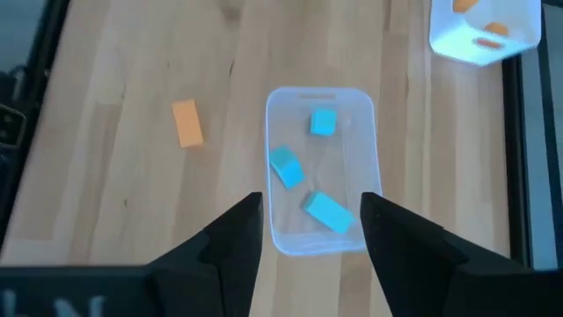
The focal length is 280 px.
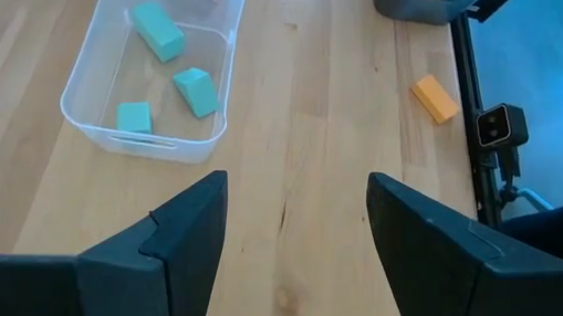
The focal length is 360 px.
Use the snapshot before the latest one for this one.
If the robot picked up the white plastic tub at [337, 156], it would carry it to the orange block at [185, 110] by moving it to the left in the frame.
